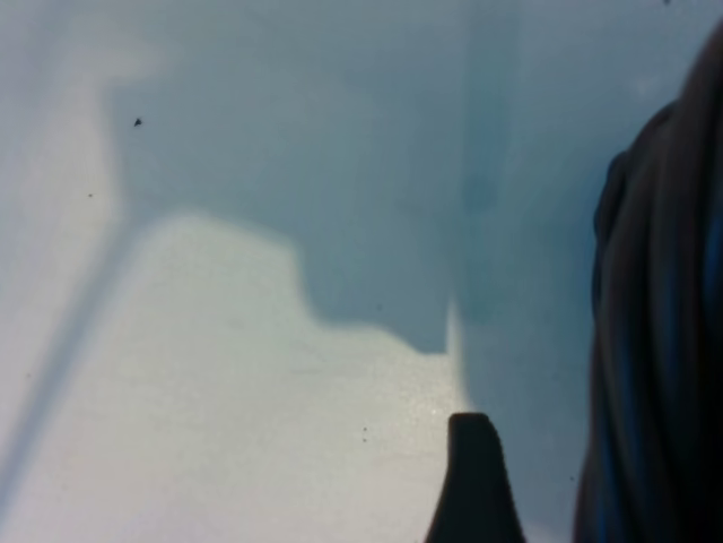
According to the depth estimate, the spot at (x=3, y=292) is 12.3 centimeters from the camera.
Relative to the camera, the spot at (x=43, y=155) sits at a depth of 11.4 centimeters.
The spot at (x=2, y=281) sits 12.2 centimeters from the camera.
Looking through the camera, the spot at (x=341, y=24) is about 10.5 centimeters away.
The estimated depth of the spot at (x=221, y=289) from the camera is 12.1 centimeters.
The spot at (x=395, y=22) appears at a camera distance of 10.4 centimeters.
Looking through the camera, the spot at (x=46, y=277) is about 12.1 centimeters away.
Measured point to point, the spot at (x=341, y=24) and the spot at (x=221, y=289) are 5.7 centimeters apart.
